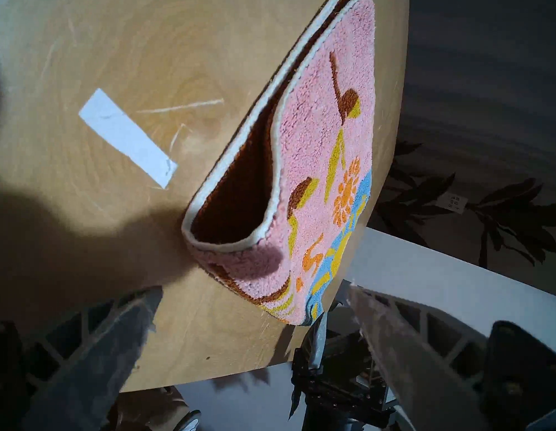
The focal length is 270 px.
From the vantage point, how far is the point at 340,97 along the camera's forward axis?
0.22 meters

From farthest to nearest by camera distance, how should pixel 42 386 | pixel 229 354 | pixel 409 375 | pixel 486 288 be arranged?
pixel 486 288 → pixel 229 354 → pixel 409 375 → pixel 42 386

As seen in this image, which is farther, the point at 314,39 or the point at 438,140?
the point at 438,140

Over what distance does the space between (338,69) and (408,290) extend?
80.1 centimetres

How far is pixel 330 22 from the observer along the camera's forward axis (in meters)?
0.17

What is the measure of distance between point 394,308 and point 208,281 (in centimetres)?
11.0

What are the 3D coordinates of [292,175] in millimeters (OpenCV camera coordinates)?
(10, -28, 188)

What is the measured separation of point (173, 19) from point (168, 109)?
1.26 inches

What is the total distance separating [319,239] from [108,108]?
9.75 inches

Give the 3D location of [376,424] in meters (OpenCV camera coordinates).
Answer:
(0.111, 0.229, 0.268)

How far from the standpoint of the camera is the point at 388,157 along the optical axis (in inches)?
26.64

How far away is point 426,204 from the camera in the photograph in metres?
1.25

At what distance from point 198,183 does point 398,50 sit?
44.6cm

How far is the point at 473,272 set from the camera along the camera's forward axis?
80.6 cm

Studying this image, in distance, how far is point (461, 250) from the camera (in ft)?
4.00

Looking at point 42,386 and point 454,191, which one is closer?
point 42,386

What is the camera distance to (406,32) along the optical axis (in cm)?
43.1

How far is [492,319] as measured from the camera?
2.384 feet

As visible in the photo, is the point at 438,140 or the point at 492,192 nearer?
the point at 492,192

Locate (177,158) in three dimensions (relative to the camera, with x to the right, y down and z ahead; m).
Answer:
(-0.041, -0.024, 0.109)

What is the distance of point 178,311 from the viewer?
0.14m

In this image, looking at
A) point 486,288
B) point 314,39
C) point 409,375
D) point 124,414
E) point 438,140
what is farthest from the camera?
point 438,140

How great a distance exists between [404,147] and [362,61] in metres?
1.28
